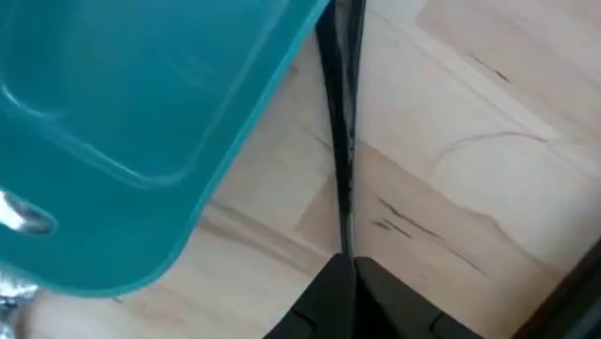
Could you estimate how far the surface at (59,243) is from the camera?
approximately 126 millimeters

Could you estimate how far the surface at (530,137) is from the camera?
approximately 168 millimeters

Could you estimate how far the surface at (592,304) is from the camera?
approximately 168 millimeters

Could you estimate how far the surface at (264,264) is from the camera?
approximately 179 millimeters

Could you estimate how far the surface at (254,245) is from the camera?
approximately 177 millimeters

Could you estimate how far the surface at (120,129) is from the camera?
approximately 163 millimeters

